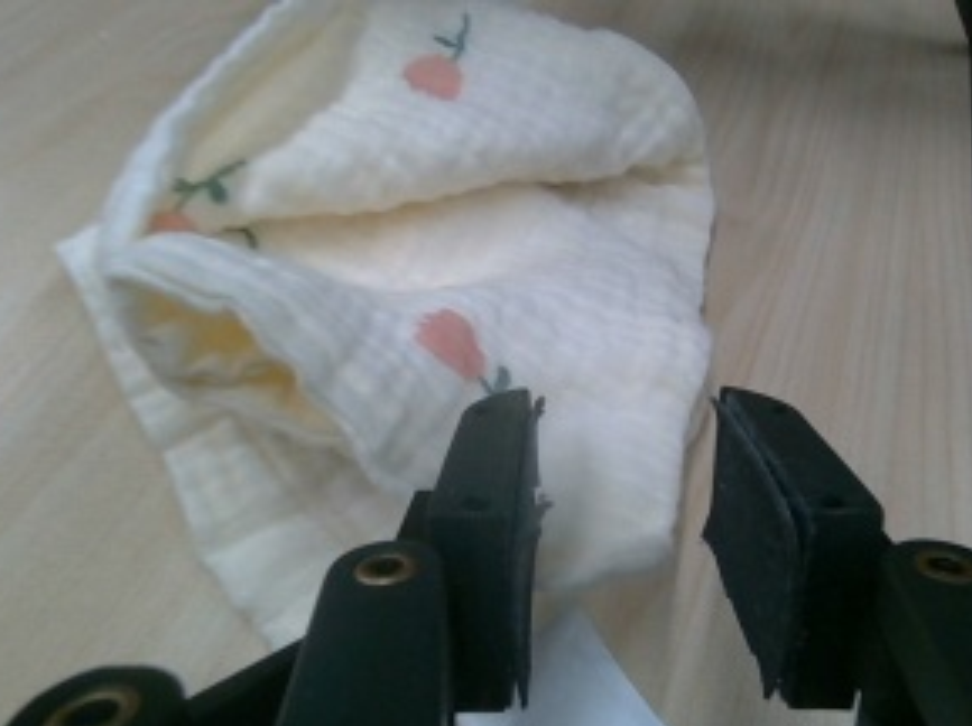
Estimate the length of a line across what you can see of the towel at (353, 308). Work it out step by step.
Real span ≈ 15.1 cm
Endpoints: (107, 354), (709, 242)
Span in the image = √((709 - 107)² + (354 - 242)²) = 612 px
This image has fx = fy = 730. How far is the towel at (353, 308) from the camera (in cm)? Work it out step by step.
Depth = focal length × real span / span in the image = 730 × 15.1 / 612 = 18.0 cm
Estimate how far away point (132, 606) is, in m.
0.136
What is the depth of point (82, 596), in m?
0.135
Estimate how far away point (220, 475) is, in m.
0.151
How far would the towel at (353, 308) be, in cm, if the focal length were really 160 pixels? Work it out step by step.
Depth = focal length × real span / span in the image = 160 × 15.1 / 612 = 3.9 cm
